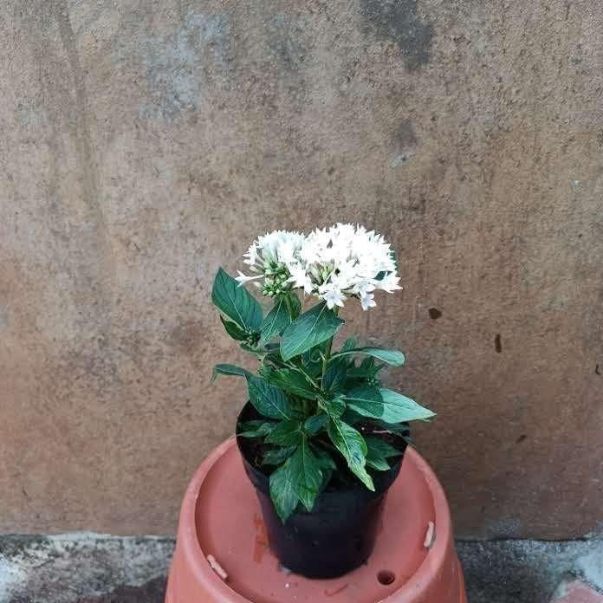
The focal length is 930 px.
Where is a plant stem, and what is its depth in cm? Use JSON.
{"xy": [327, 350], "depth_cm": 64.8}
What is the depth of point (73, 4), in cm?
72.1
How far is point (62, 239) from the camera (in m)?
0.804
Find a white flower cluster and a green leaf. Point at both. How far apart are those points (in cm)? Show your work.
White flower cluster: at (325, 263), depth: about 59.3 cm
Green leaf: at (296, 482), depth: about 63.4 cm
Gap across the image: about 14.7 cm
Depth gap = 63.4 - 59.3 = 4.1 cm
Distance = sqrt(gap across the image^2 + depth gap^2) = sqrt(14.7^2 + 4.1^2) = 15.3 cm
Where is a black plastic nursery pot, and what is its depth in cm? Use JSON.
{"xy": [325, 523], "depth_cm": 67.2}
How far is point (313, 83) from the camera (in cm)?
73.4
